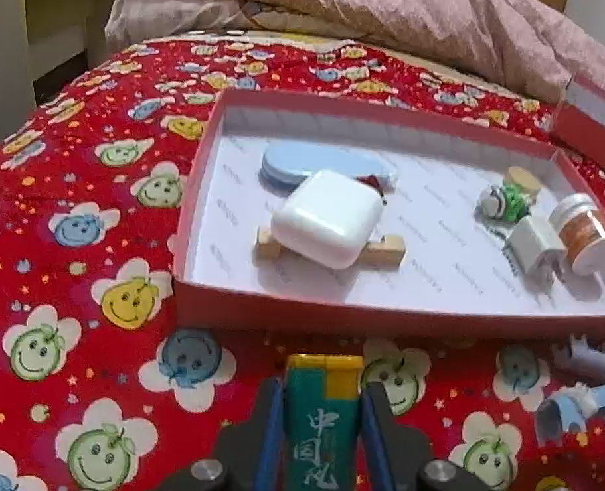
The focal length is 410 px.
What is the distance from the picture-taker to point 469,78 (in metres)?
0.66

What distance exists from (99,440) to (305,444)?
85 millimetres

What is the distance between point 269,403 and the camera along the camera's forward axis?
0.10 meters

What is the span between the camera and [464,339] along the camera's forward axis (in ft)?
0.60

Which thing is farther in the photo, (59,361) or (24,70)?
(24,70)

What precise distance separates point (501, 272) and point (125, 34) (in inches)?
30.48

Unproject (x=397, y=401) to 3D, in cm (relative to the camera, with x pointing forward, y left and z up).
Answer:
(16.1, -4.0, -6.6)

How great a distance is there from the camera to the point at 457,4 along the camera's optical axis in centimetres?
65.5

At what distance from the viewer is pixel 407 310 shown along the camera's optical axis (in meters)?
0.15

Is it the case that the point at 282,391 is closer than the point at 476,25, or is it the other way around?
the point at 282,391

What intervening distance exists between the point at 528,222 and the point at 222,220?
180 mm

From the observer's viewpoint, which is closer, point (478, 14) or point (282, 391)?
point (282, 391)

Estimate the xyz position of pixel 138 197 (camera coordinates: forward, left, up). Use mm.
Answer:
(217, 93, 29)

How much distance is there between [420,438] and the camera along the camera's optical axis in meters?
0.09

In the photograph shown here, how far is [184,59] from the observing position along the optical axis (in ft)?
1.47

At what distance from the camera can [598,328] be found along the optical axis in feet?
0.59

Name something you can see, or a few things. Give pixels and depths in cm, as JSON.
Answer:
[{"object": "red tray", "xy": [401, 314], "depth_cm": 15.8}, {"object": "green lighter", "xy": [319, 452], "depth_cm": 10.9}]

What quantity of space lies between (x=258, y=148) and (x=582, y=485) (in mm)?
278
